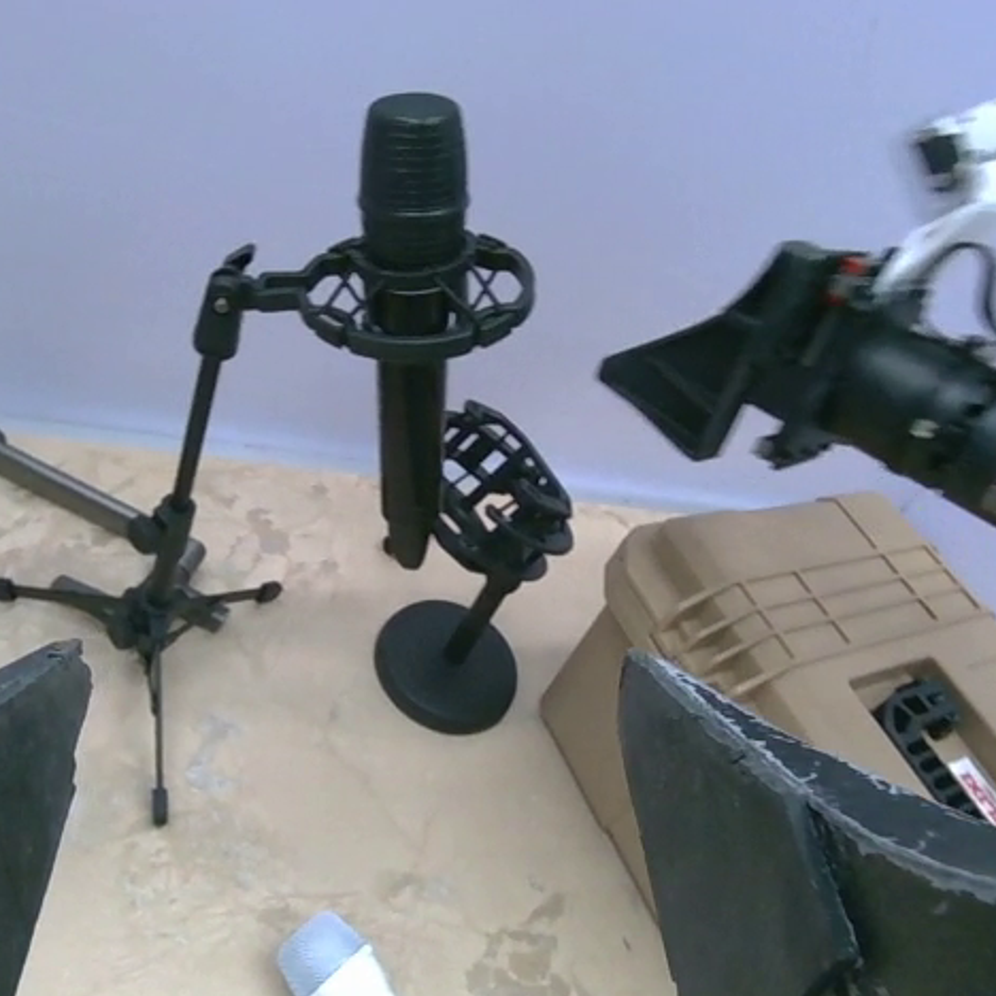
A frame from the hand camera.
claw tip to the tripod stand @ x=154, y=611 distance: 16.9 inches
the black microphone @ x=411, y=164 forward separation from the jaw tips along the gripper's pointing direction: 9.8 inches
side shift to align with the clip stand @ x=505, y=520: 2.5 inches right
the black microphone @ x=411, y=164 lateral offset from the fingertips: 0.5 inches right
remaining fingertip advance to the clip stand @ x=505, y=520: 9.9 inches
